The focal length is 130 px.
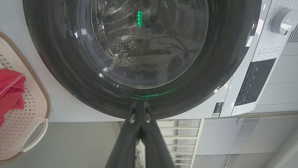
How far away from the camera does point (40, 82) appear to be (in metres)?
0.403

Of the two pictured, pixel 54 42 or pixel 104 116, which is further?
pixel 104 116

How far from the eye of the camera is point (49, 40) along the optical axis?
1.037 ft

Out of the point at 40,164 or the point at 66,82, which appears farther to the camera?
the point at 40,164

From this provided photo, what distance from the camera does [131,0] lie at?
1.125ft

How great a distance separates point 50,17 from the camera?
0.300 meters

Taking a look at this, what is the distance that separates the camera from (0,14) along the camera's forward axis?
33.5 centimetres

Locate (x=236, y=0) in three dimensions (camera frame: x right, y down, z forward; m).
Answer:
(0.173, -0.166, 0.276)

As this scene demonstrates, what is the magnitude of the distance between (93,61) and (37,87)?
0.215 meters

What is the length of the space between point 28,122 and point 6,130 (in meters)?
0.060

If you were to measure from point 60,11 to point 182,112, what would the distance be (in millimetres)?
412

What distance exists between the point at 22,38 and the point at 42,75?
0.375 ft

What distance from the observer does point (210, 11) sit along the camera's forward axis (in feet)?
1.043

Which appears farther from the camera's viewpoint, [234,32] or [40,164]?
[40,164]

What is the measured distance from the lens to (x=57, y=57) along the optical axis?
0.338 metres

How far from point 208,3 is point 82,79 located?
37.1cm

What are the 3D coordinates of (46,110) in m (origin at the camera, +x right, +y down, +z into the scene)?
(-0.355, 0.090, 0.429)

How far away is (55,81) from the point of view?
1.335 ft

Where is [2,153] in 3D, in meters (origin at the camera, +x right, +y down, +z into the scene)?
(-0.388, 0.184, 0.298)

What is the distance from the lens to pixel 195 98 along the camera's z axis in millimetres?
390

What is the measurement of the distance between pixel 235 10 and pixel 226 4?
0.075ft
